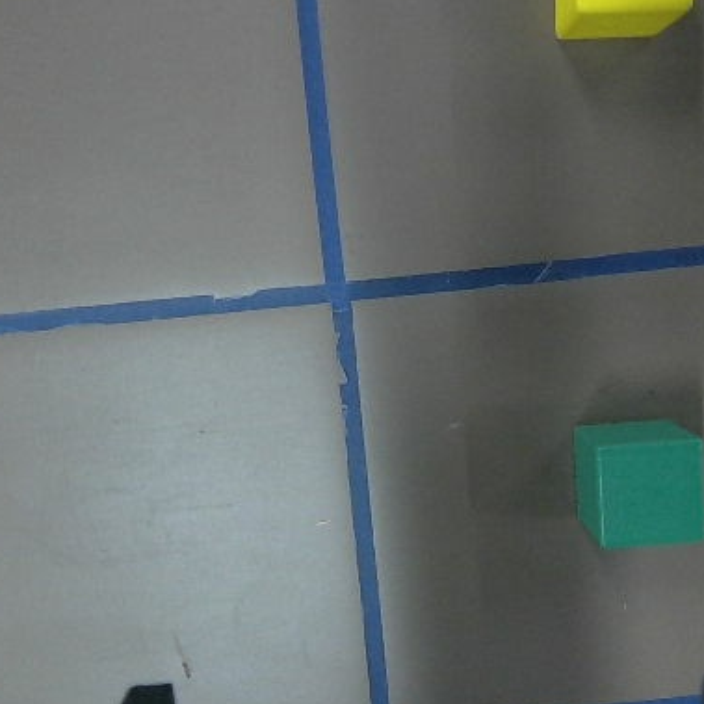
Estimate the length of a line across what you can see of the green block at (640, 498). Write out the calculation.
Real span ≈ 5.9 cm
Opposite edges: (637, 423), (643, 545)
Span in pixels = √((643 - 637)² + (545 - 423)²) = 122 px
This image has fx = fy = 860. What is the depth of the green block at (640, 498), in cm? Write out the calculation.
Distance = focal length × real span / span in pixels = 860 × 5.9 / 122 = 41.6 cm
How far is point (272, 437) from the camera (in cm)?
44.5
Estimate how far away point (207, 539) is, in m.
0.454
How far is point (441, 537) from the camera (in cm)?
45.2
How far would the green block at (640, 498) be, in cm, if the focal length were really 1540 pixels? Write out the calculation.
Distance = focal length × real span / span in pixels = 1540 × 5.9 / 122 = 74.5 cm
